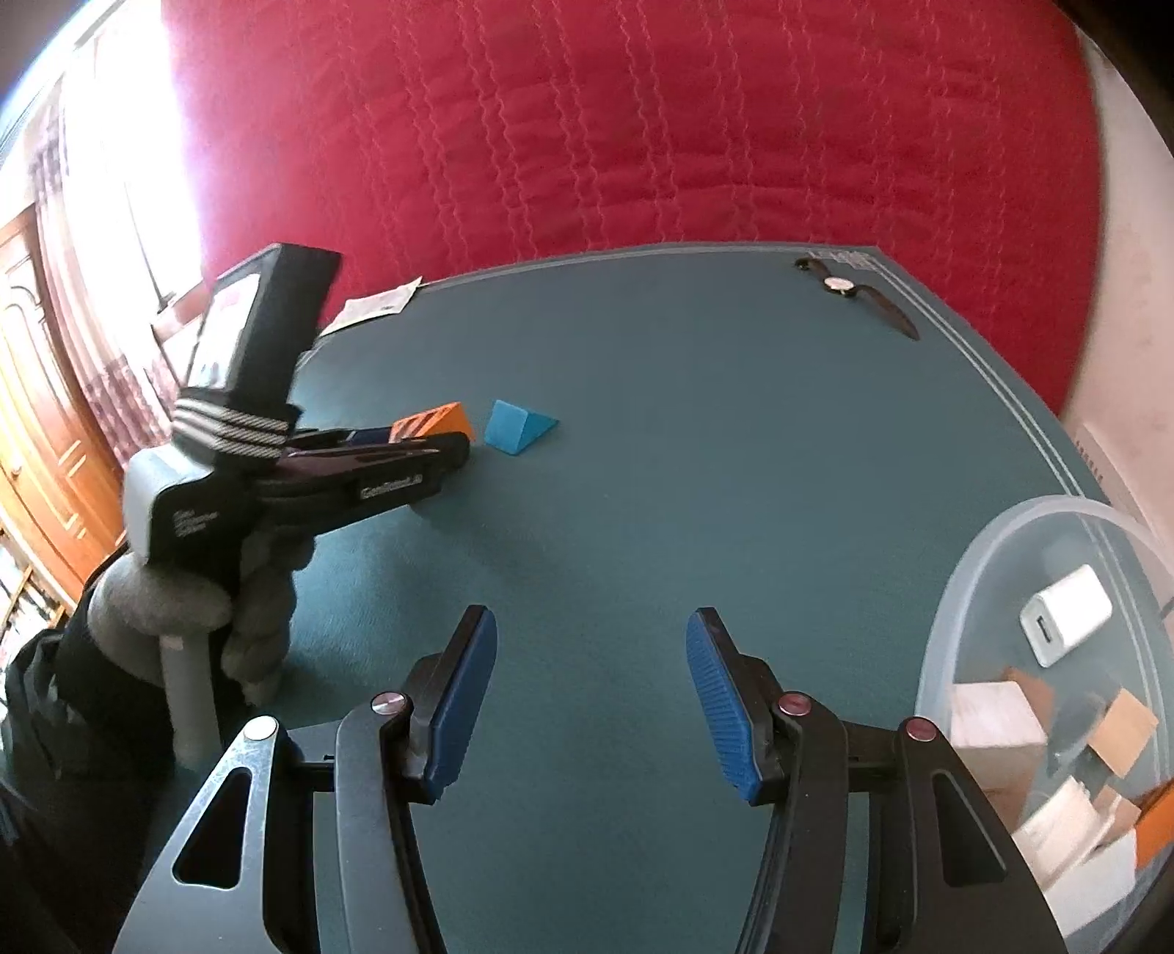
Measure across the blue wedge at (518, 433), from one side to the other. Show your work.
Real size: about 2.8 cm
Opposite edges: (511, 455), (527, 409)
Apparent size = sqrt((527 - 511)^2 + (455 - 409)^2) = 49 px
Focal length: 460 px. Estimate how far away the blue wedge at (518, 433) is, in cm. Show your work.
Distance from the camera = focal length * real size / apparent size = 460 * 2.8 / 49 = 26.3 cm
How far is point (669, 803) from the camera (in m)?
0.118
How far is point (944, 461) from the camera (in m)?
0.193
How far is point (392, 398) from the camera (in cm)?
34.2
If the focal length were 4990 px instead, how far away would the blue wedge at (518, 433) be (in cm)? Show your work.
Distance from the camera = focal length * real size / apparent size = 4990 * 2.8 / 49 = 285.1 cm
